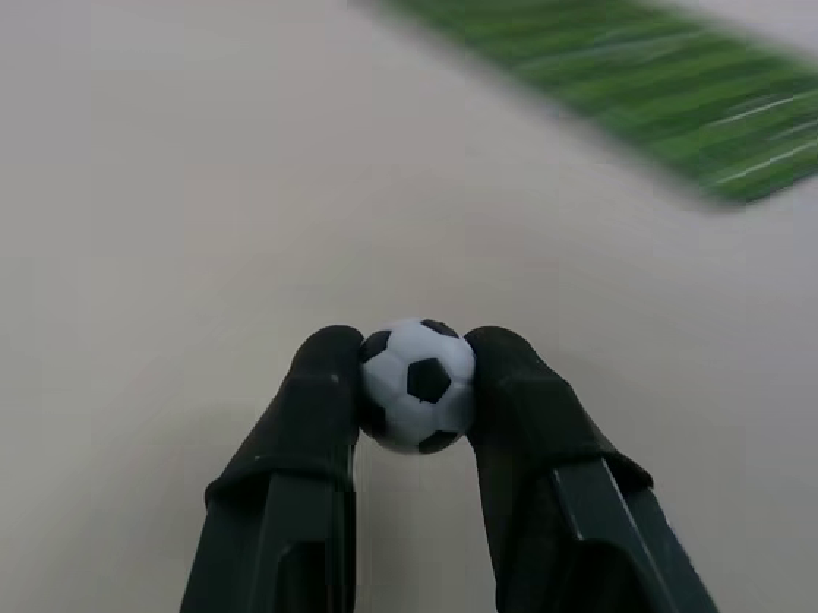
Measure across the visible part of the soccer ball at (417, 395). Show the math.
Real span ≈ 2.0 cm
Edge pixels: (417, 321), (417, 452)
Apparent span = 452 − 321 = 131 px
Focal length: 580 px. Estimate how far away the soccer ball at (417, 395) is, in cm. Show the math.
Distance from the camera = focal length × real span ÷ apparent span = 580 × 2.0 ÷ 131 = 8.9 cm
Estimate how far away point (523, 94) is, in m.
0.242
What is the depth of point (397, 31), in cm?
27.6
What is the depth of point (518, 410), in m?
0.072
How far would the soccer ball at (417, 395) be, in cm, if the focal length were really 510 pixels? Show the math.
Distance from the camera = focal length × real span ÷ apparent span = 510 × 2.0 ÷ 131 = 7.8 cm
